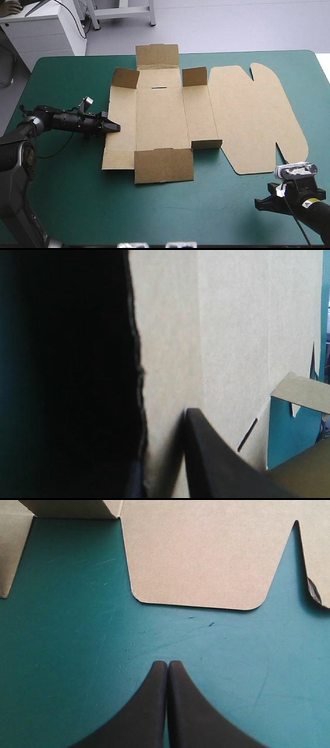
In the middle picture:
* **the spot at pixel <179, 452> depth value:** 11.4 cm
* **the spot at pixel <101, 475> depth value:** 7.4 cm
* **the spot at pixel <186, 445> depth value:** 10.5 cm
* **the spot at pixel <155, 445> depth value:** 9.8 cm
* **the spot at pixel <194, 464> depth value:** 9.1 cm
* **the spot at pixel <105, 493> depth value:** 6.5 cm
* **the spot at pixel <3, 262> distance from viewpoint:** 8.0 cm
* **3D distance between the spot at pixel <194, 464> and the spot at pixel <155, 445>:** 1.5 cm
